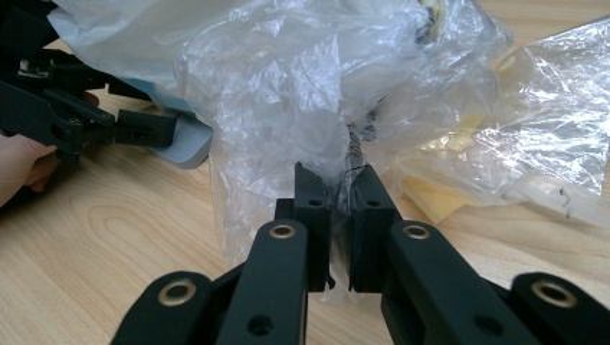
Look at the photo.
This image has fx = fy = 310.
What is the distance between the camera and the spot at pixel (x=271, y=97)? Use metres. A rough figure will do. 0.10 m
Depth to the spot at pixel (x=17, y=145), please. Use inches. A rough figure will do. 8 in
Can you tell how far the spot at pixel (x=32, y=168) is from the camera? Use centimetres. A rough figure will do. 23 cm
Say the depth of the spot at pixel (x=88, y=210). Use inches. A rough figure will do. 9 in
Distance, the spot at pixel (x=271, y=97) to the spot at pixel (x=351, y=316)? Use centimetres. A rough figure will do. 11 cm
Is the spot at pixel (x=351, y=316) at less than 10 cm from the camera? nope
